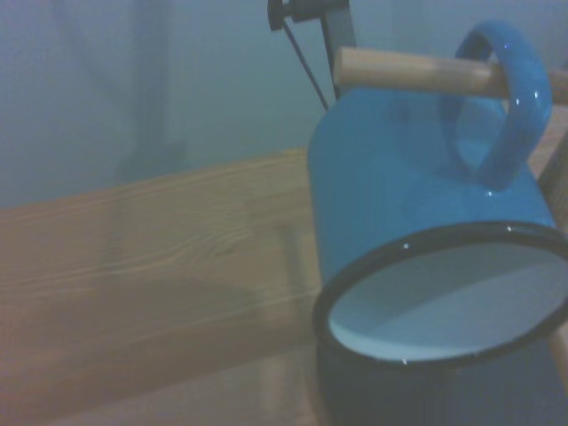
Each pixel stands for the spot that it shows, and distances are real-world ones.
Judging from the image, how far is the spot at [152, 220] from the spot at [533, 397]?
11.7 inches
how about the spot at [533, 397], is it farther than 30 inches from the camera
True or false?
false
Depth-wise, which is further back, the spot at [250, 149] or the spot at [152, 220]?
the spot at [250, 149]
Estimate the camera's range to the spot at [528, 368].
13.8 inches
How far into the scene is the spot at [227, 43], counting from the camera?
29.6 inches
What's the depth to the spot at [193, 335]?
14.7 inches
